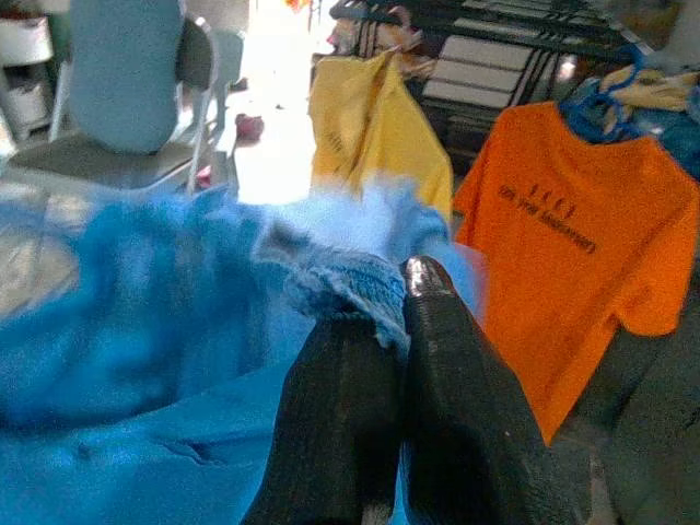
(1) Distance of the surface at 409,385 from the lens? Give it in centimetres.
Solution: 6.5 centimetres.
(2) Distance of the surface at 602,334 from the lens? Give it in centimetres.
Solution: 74.7 centimetres.
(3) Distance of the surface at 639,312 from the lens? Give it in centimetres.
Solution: 67.9 centimetres.
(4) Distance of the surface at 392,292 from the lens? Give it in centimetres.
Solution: 7.3 centimetres.
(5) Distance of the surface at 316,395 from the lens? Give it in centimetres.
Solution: 6.1 centimetres.
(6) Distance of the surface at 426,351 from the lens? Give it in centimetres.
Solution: 6.4 centimetres.
